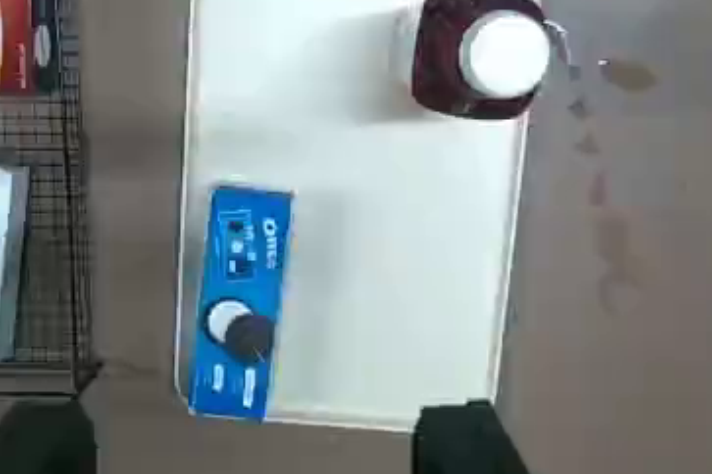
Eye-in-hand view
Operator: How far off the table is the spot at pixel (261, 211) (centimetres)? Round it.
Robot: 5 centimetres
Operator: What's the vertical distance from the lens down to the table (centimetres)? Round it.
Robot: 61 centimetres
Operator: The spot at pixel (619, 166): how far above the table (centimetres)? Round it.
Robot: 0 centimetres
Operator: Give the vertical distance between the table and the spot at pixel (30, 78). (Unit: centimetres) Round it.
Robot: 6 centimetres
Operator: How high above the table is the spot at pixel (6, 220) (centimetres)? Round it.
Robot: 5 centimetres
